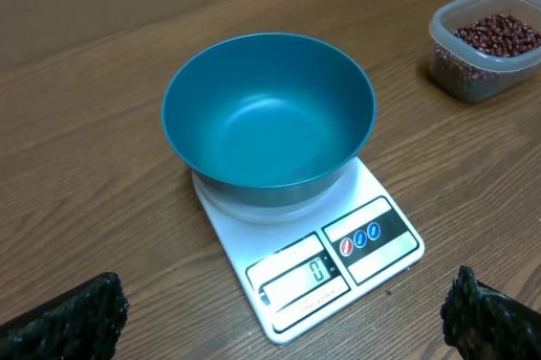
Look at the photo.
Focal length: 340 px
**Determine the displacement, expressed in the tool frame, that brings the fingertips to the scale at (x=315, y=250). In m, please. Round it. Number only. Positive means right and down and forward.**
(0.02, 0.11, 0.16)

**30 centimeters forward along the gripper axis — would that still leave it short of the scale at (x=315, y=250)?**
no

